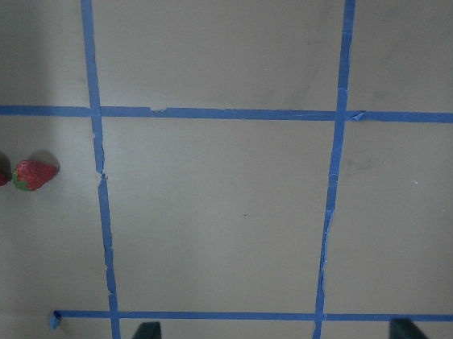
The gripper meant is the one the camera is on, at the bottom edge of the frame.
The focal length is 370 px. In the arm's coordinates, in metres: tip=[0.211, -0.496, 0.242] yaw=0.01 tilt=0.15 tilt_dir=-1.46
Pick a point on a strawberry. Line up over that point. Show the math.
Strawberry: pixel (31, 173)
Spot straight below the gripper: (254, 191)
Offset right in the image ≈ -0.217 m
Offset up in the image ≈ 0.031 m
Image right, in the arm's axes = (cos(yaw), sin(yaw)) = (cos(0.01), sin(0.01)) = (1.000, 0.010)
Image up, in the arm's axes = (-sin(yaw), cos(yaw)) = (-0.010, 1.000)
Move = offset right × image right + offset up × image up = -0.217 × (1.000, 0.010) + 0.031 × (-0.010, 1.000) = (-0.217, 0.029) m
New position = tip + move = (0.211, -0.496) + (-0.217, 0.029) = (-0.006, -0.467) m
Length of the move = √((-0.217)² + 0.029²) = 0.219 m
Lined up before moving (within 0.02 m)? 0.219 ≥ 0.02, so no
